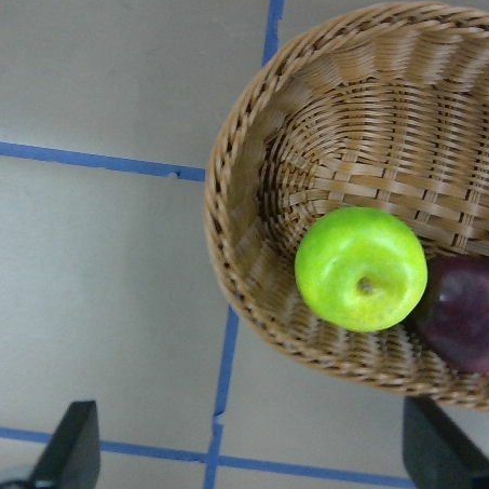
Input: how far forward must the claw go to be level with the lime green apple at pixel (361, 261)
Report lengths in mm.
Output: 156 millimeters
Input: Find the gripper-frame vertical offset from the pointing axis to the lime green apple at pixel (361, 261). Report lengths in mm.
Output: 21 millimeters up
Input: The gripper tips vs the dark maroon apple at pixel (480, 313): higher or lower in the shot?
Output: lower
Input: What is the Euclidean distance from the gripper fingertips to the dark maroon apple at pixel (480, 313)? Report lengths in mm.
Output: 224 millimeters
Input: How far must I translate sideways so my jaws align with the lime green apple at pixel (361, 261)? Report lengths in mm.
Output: 81 millimeters right
